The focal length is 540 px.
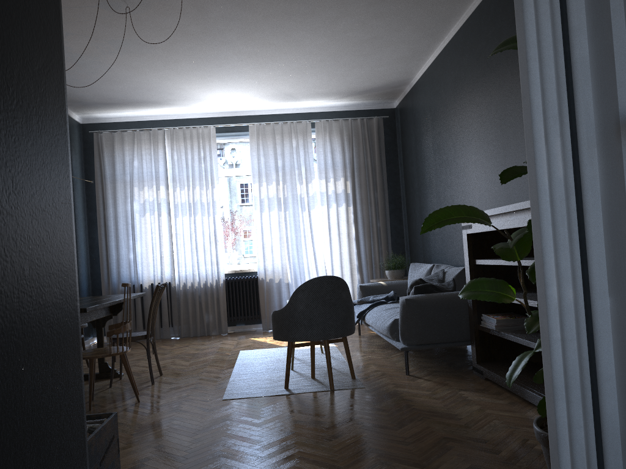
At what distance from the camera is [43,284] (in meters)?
1.55

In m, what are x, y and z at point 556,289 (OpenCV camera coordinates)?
(0.33, 0.06, 0.75)

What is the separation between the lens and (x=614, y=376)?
71 cm

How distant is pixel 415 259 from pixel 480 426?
433cm

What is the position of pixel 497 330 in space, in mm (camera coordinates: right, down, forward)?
(1222, 577, 3594)

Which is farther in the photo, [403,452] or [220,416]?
[220,416]

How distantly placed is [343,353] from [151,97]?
384 centimetres

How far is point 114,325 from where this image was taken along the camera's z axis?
414 cm

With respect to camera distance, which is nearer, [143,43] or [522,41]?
[522,41]

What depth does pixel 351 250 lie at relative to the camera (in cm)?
729

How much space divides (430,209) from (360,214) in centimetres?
130

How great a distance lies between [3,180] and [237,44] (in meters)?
4.14

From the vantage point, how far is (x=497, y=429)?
278 centimetres

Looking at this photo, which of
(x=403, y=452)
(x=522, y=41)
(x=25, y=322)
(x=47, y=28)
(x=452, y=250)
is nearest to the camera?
(x=522, y=41)

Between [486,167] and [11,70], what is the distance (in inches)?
153

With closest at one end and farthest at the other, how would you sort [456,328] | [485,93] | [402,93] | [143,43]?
1. [456,328]
2. [485,93]
3. [143,43]
4. [402,93]

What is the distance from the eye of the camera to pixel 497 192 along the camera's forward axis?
4382 mm

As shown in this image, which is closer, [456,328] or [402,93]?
[456,328]

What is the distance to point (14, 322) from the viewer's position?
1364 mm

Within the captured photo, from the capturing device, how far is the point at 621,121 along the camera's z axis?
662 mm

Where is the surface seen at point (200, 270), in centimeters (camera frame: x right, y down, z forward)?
(-148, 36, 713)

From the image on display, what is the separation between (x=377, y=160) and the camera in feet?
24.1

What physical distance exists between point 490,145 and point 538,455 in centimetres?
274
